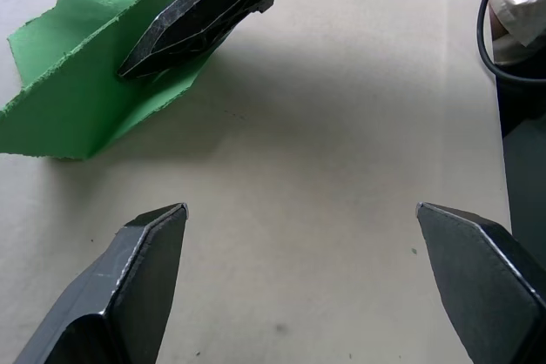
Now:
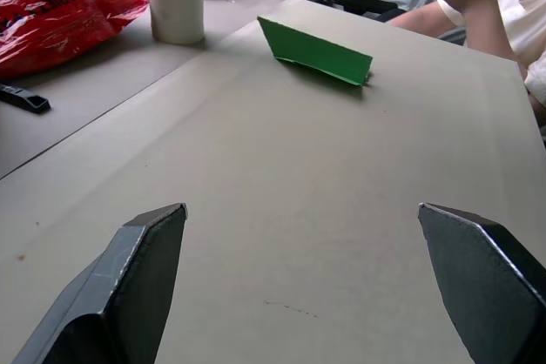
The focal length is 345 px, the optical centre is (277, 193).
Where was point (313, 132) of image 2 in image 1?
out of view
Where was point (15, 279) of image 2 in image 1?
out of view
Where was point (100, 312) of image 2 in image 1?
on the gripper
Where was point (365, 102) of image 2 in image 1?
out of view
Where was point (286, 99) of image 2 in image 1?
out of view
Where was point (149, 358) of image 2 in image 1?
on the gripper
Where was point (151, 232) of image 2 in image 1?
on the gripper
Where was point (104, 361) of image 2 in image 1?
on the gripper
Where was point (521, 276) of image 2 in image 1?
on the gripper
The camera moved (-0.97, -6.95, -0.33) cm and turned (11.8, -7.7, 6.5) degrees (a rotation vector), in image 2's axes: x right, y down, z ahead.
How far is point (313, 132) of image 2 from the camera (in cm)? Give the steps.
Same point in image 1: out of view, so can't triangulate
Depth ≈ 31.4 cm
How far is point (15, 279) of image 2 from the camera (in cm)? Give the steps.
Same point in image 1: out of view, so can't triangulate
Depth ≈ 17.9 cm
